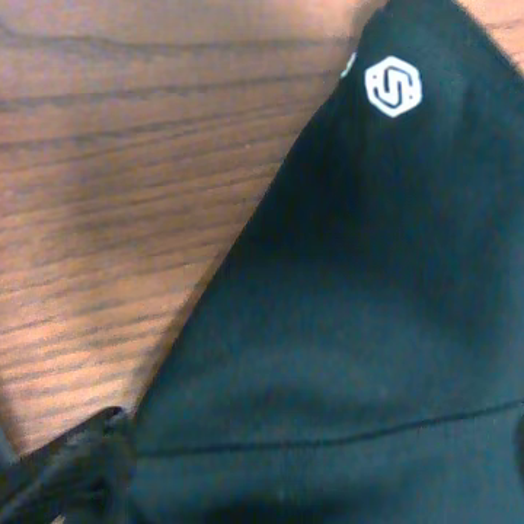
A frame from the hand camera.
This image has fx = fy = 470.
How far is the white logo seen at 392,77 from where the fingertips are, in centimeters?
11.6 centimeters

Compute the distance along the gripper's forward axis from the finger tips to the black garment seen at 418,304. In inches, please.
2.6 inches

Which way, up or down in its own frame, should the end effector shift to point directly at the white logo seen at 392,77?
up

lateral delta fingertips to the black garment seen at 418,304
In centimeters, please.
3.2 centimeters right

